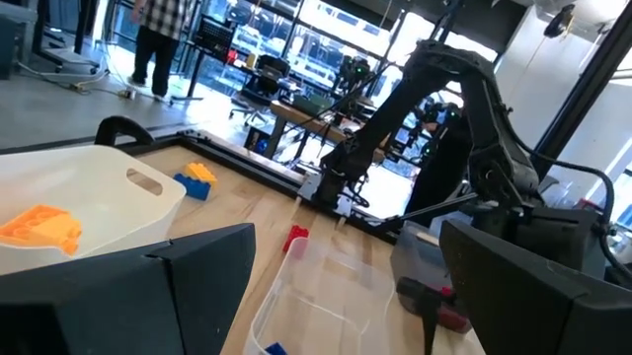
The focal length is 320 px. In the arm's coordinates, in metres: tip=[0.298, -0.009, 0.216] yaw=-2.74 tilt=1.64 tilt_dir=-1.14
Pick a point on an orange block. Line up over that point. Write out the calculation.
Orange block: at (44, 227)
Going straight down, the gripper lands: below the image
Gap right in the image ~ -0.202 m
Gap up in the image ~ 0.157 m
Image right, in the arm's axes = (cos(yaw), sin(yaw)) = (cos(-2.74), sin(-2.74)) = (-0.920, -0.391)
Image up, in the arm's axes = (-sin(yaw), cos(yaw)) = (0.391, -0.920)
Move = gap right * image right + gap up * image up = -0.202 * (-0.920, -0.391) + 0.157 * (0.391, -0.920) = (0.247, -0.065) m
New position = tip + move = (0.298, -0.009) + (0.247, -0.065) = (0.545, -0.074) m
Length of the move = sqrt(0.247**2 + (-0.065)**2) = 0.255 m
Lined up already (within 0.02 m)? 0.255 >= 0.02, so no
